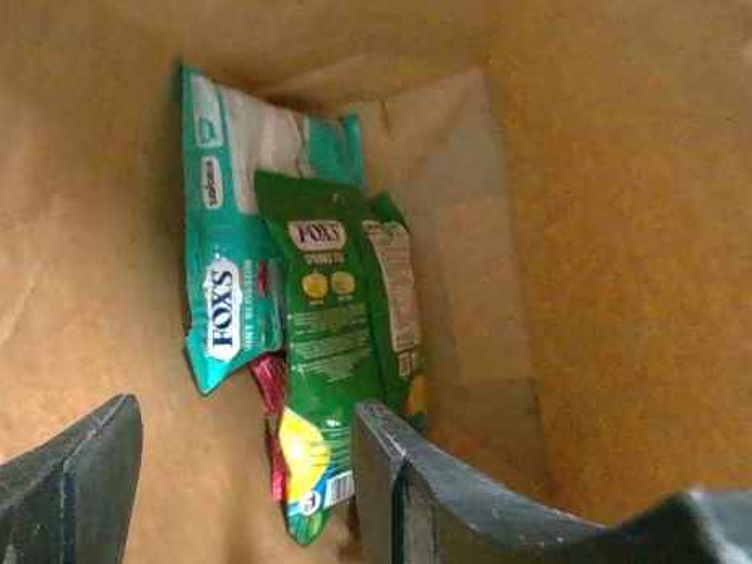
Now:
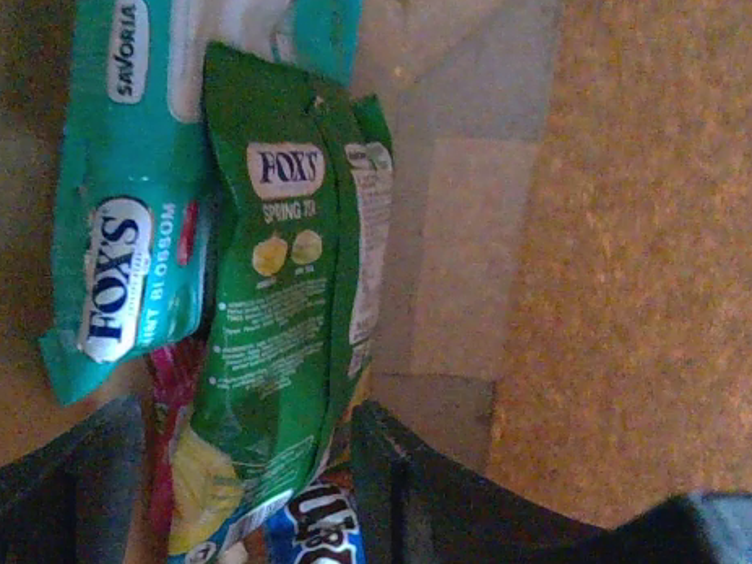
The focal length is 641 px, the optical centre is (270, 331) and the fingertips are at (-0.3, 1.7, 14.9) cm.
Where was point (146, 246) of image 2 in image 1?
[238, 286]
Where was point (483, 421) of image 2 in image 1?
[531, 412]
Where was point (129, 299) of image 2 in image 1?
[233, 319]
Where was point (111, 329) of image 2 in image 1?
[225, 339]
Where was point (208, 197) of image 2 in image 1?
[273, 260]
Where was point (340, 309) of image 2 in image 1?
[379, 325]
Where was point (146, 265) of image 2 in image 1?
[240, 297]
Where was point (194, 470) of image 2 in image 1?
[293, 437]
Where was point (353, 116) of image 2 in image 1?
[367, 205]
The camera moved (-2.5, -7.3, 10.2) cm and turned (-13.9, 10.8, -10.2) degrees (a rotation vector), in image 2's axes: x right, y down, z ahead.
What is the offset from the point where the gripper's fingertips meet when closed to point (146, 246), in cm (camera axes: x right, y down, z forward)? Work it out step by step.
Same point in image 1: (238, 286)
Lens distortion: small
Corrected for the turn = (238, 286) rotated by (13.9, -10.8, 10.2) degrees = (133, 104)
Parallax in y = 104 − 246 = -142 px
Pixels from centre = 104 − 331 = -227 px
Depth = (focal length × move down − pixels from centre × move ahead) ÷ parallax = (641 × (-7.3) − (-227) × 10.2) ÷ (-142) = (-4679.3 − (-2315.4)) ÷ (-142) = -2363.9 ÷ (-142) = 16.6 cm
Right of the camera = (x − centre x) × depth ÷ focal length = (146 − 270) × 16.6 ÷ 641 = -3.2 cm
Down from the camera = (y − centre y) × depth ÷ focal length = (246 − 331) × 16.6 ÷ 641 = -2.2 cm
From the fingertips = (right, down, depth) − fingertips = (-3.2, -2.2, 16.6) − (-0.3, 1.7, 14.9) = (-2.9, -3.9, 1.7) cm
Would closing now pinch that exact spot? no
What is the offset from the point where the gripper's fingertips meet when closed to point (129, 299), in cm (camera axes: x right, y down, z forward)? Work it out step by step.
Same point in image 1: (233, 319)
Lens distortion: small
Corrected for the turn = (233, 319) rotated by (13.9, -10.8, 10.2) degrees = (123, 139)
Parallax in y = 139 − 299 = -160 px
Pixels from centre = 139 − 331 = -192 px
Depth = (focal length × move down − pixels from centre × move ahead) ÷ parallax = (641 × (-7.3) − (-192) × 10.2) ÷ (-160) = (-4679.3 − (-1958.4)) ÷ (-160) = -2720.9 ÷ (-160) = 17.0 cm
Right of the camera = (x − centre x) × depth ÷ focal length = (129 − 270) × 17.0 ÷ 641 = -3.7 cm
Down from the camera = (y − centre y) × depth ÷ focal length = (299 − 331) × 17.0 ÷ 641 = -0.8 cm
From the fingertips = (right, down, depth) − fingertips = (-3.7, -0.8, 17.0) − (-0.3, 1.7, 14.9) = (-3.4, -2.5, 2.1) cm
Would closing now pinch that exact spot? no
